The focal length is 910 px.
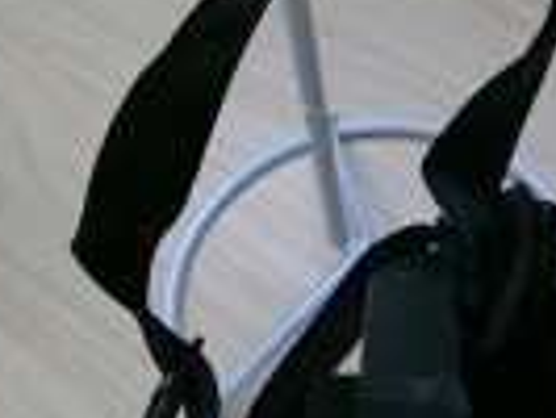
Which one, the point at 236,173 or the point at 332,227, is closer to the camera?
the point at 332,227

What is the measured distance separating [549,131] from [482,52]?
44 millimetres

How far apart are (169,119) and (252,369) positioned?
161 millimetres

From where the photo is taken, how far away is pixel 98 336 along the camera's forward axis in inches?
11.66

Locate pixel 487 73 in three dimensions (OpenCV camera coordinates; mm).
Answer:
(78, -50, 332)

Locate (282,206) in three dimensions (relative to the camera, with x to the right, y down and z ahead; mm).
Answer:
(3, 0, 313)

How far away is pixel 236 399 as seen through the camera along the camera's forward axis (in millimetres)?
275

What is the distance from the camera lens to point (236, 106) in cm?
34.0

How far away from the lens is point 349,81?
0.34 meters

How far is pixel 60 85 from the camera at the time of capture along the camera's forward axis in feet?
1.18

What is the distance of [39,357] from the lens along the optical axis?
0.970 feet

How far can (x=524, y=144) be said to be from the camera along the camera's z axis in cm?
31.1

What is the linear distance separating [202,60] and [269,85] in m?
0.23

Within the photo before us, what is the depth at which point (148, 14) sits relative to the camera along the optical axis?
1.222 ft

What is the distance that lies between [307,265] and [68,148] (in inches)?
3.99

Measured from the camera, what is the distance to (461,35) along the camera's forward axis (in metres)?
0.34

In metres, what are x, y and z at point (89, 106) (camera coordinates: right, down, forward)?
(-0.066, -0.037, 0.350)

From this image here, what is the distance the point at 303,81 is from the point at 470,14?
0.16 meters

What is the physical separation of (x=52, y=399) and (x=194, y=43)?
0.639 feet
